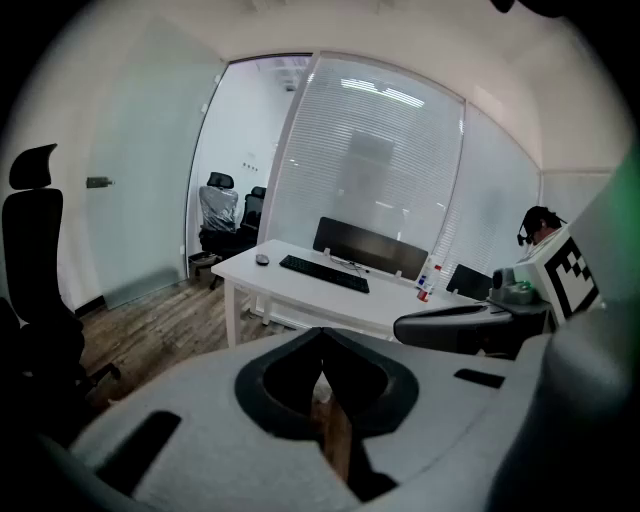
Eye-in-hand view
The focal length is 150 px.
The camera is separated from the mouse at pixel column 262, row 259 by 668mm.
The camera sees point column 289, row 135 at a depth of 899mm.
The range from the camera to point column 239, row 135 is 1748mm.
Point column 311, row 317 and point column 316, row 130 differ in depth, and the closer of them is point column 316, row 130.
